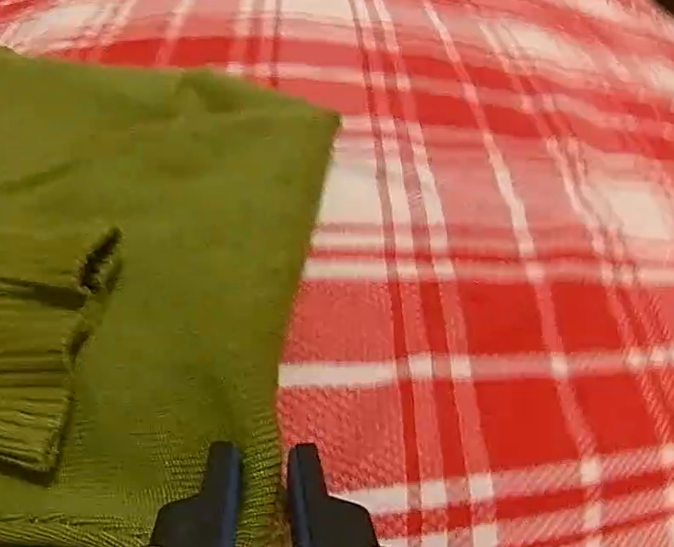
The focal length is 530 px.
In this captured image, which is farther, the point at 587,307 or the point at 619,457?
the point at 587,307

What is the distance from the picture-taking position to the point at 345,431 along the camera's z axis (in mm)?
141

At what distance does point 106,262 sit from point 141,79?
0.112 m

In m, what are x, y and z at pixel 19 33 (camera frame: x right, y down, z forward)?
(-0.200, -0.165, 0.271)

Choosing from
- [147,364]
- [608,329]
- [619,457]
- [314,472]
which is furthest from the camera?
[608,329]

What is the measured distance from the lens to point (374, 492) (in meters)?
0.131

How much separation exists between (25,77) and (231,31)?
0.117 meters

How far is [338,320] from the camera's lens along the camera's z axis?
6.51 inches

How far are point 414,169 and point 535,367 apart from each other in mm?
99

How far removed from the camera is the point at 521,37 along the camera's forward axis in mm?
348

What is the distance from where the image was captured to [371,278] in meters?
0.179

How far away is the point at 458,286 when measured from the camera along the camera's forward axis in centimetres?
18.3

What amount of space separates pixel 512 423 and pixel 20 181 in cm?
19.4

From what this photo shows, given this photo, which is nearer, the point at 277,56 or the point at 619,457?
the point at 619,457

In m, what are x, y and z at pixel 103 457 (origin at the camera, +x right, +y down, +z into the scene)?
(-0.056, 0.045, 0.113)

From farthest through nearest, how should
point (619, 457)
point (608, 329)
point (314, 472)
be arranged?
point (608, 329) > point (619, 457) > point (314, 472)

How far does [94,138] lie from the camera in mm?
189

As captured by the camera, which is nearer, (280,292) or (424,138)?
(280,292)

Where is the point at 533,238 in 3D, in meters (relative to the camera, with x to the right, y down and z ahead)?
(0.083, -0.015, 0.208)

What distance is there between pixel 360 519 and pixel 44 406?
8.3 cm

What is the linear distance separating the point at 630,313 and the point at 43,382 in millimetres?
211

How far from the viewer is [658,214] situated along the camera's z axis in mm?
240

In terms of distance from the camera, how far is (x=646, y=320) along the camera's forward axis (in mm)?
191
